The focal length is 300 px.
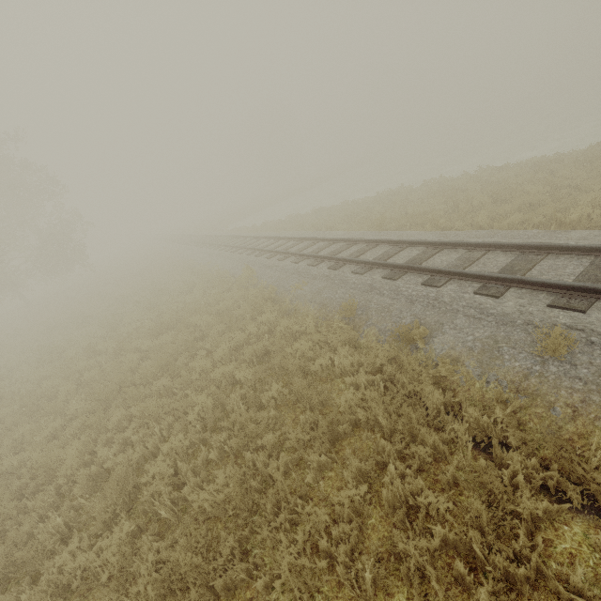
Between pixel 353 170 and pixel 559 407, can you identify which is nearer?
pixel 559 407

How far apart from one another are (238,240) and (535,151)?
21196 mm

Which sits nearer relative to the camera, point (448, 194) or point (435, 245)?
point (435, 245)

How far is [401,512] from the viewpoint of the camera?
135 inches

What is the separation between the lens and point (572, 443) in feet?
11.7

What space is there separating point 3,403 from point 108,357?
10.4 ft

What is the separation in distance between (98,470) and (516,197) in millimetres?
14588

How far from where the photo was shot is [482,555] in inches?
110

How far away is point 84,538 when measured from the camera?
14.4 feet

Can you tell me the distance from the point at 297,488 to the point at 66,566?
3.19m

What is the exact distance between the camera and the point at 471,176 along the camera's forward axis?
15.2 meters

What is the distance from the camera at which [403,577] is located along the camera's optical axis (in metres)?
3.01

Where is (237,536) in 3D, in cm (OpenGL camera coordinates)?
(-80, -297, -378)

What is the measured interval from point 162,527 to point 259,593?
1947mm

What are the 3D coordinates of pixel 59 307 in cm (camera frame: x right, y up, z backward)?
(-1801, -53, -2247)

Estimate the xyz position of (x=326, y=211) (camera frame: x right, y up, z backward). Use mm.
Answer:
(1833, 6298, -21328)

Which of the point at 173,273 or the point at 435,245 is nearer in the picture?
the point at 435,245

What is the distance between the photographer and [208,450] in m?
5.57

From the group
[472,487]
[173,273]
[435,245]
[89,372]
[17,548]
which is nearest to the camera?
[472,487]

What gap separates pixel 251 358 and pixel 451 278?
5031 mm

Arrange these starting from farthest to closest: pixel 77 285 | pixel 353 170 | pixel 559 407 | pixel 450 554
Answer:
pixel 353 170, pixel 77 285, pixel 559 407, pixel 450 554

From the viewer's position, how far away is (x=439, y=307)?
620cm

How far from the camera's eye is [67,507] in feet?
17.2
